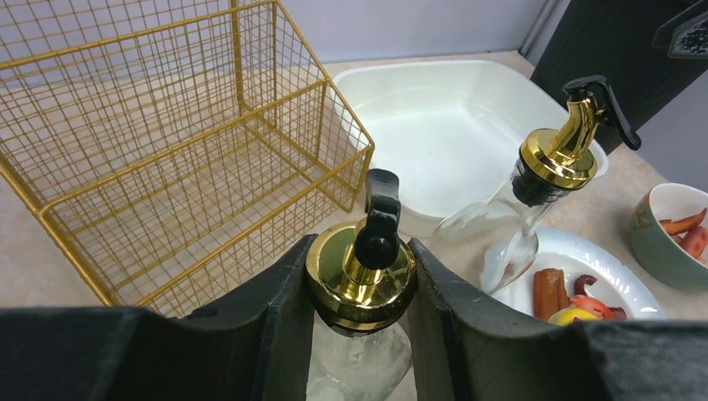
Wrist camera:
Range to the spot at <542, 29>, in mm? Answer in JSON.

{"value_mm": 847}

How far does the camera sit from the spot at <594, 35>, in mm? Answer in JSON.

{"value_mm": 494}

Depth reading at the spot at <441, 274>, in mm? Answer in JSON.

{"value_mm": 102}

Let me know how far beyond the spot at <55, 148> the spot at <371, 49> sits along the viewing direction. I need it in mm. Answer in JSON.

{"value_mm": 298}

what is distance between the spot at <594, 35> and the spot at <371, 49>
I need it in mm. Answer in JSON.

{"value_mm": 386}

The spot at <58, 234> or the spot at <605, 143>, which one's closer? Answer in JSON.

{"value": "spot at <58, 234>"}

